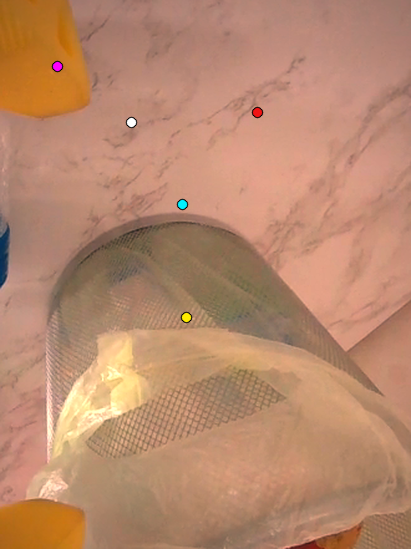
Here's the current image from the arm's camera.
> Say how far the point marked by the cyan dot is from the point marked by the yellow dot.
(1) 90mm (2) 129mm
(2) 129mm
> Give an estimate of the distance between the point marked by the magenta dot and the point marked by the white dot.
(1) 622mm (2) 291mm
(2) 291mm
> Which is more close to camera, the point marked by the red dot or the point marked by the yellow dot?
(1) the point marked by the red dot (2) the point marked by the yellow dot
(2) the point marked by the yellow dot
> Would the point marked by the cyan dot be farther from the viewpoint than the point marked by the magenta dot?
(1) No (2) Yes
(2) Yes
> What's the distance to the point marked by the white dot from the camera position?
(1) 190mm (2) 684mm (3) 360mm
(3) 360mm
